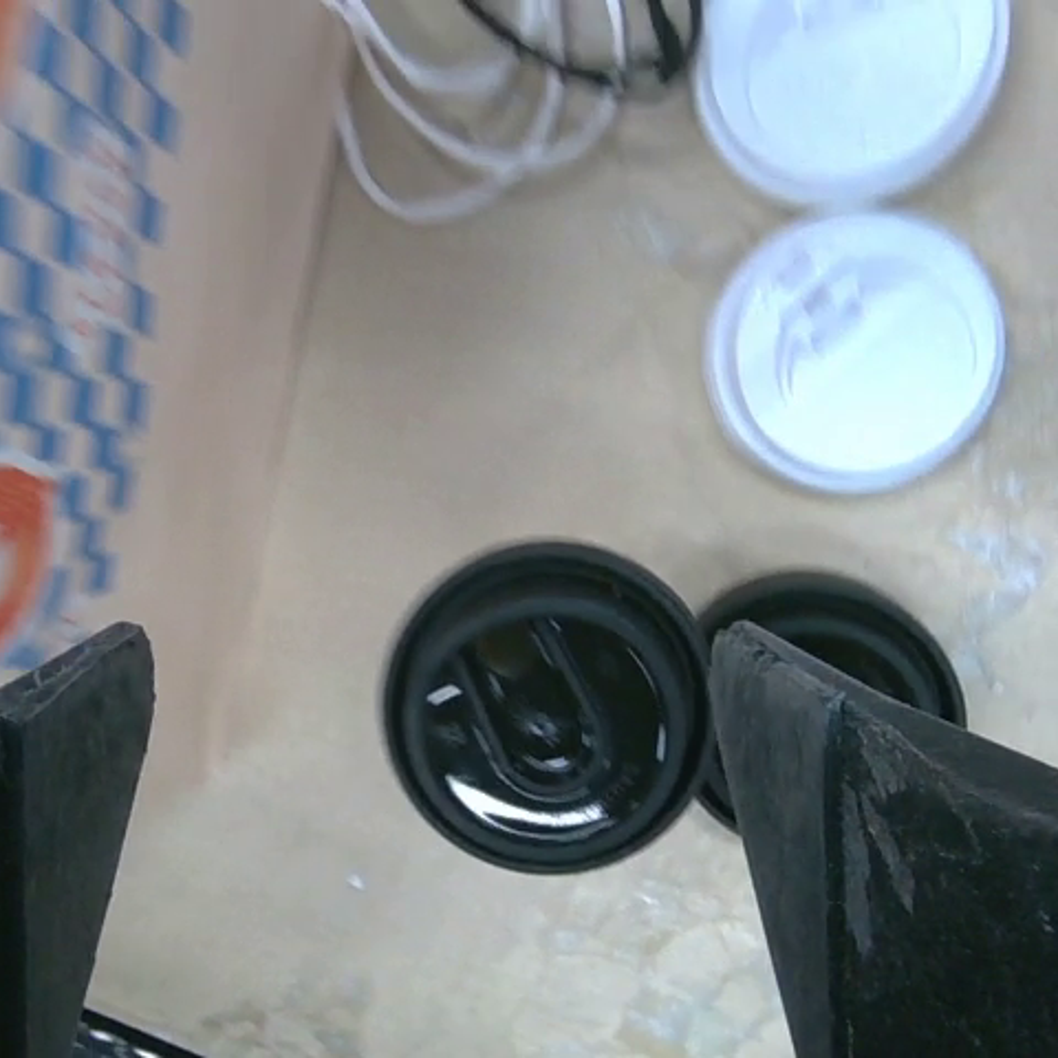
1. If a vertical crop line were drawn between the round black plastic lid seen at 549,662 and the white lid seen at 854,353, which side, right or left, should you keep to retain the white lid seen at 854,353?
right
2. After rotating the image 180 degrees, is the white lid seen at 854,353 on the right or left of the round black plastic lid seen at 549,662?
left
